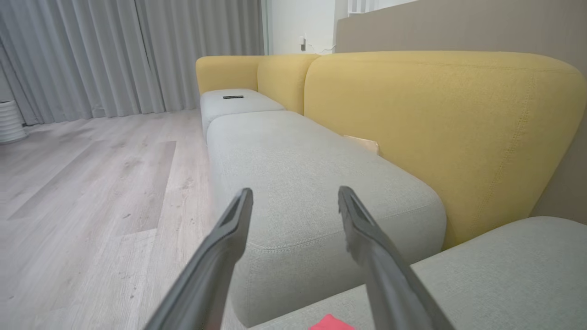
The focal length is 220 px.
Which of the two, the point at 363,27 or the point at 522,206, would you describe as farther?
the point at 363,27

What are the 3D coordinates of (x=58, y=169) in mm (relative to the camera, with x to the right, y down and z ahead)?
(-1601, -36, 1458)

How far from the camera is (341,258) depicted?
45.8 cm

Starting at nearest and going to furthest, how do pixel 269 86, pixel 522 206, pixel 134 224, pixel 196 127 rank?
pixel 522 206
pixel 134 224
pixel 269 86
pixel 196 127

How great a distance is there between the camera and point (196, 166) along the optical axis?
150.9cm

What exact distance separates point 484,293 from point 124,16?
369.6 centimetres

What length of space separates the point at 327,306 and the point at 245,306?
0.206 metres

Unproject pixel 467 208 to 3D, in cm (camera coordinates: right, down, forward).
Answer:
(46.1, 9.0, 58.3)

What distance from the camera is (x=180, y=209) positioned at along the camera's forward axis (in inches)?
42.41

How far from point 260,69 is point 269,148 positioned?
179.0 cm

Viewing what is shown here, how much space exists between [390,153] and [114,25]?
11.088 ft

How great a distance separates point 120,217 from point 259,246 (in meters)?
0.949

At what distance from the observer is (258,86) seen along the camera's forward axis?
7.956 feet

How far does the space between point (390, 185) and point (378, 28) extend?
3.323 feet

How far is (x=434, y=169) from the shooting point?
64.3cm

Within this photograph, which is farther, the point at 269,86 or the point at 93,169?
the point at 269,86

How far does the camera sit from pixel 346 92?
100.0cm

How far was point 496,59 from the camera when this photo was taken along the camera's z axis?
0.511 meters

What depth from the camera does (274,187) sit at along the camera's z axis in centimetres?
56.4

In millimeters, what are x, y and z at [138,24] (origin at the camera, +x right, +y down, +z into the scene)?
(-1840, -1785, 2561)

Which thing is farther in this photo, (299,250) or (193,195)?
(193,195)

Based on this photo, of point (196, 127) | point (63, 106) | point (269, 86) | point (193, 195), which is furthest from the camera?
point (63, 106)

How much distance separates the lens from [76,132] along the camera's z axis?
2232mm
